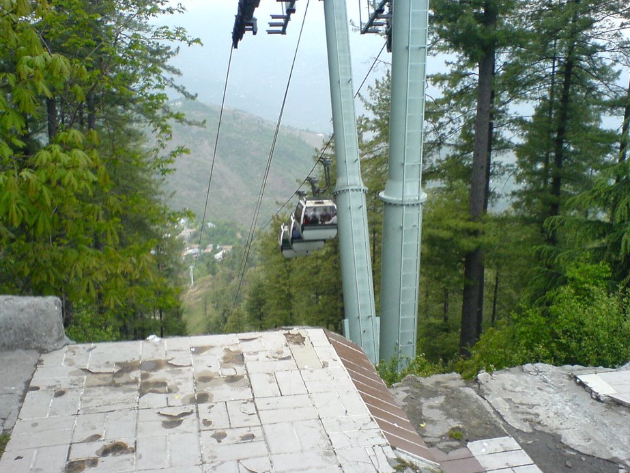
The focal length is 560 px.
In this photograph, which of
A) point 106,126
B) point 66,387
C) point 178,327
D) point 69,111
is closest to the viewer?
point 66,387

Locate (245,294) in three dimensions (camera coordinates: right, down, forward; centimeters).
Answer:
(-421, 354, 3377)

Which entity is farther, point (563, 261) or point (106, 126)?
point (106, 126)

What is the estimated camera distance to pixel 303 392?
14.0 feet

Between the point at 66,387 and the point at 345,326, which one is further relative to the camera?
the point at 345,326

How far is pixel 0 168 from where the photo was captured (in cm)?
637

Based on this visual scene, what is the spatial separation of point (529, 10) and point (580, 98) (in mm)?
2817

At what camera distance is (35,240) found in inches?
273

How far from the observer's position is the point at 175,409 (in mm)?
4003

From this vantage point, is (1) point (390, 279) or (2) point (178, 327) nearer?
(1) point (390, 279)

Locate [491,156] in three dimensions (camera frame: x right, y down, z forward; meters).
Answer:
(5.35, -2.40, 16.70)

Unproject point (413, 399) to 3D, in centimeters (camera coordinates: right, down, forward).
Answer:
(102, 167, 568)

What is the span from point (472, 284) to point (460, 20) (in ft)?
21.7

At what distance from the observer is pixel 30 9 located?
4.53 m

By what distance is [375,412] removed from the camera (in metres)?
4.05

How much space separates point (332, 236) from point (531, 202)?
7535 millimetres

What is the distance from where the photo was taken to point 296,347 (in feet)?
16.7

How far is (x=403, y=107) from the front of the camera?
883 centimetres

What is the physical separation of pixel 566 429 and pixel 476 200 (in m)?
9.70

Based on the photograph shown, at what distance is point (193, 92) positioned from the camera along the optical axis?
723 inches

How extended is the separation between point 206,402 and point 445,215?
1155cm

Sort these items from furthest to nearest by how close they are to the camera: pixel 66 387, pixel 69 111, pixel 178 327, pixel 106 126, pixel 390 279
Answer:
pixel 178 327 > pixel 106 126 > pixel 390 279 > pixel 69 111 > pixel 66 387

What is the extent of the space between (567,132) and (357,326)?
9.01 metres
